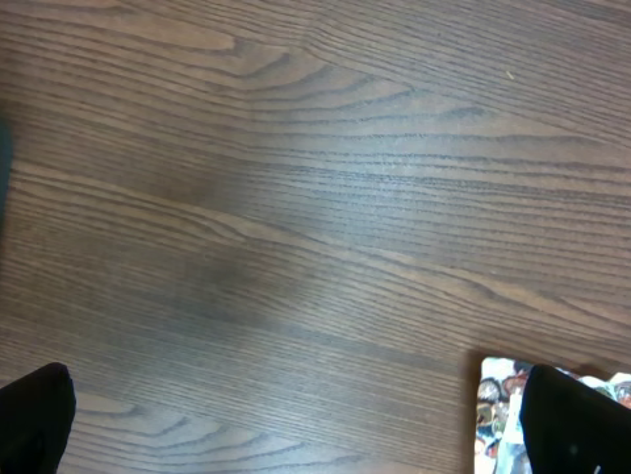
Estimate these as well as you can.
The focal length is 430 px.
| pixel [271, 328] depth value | 327 mm |
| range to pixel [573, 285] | 342 mm |
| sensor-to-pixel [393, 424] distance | 344 mm |
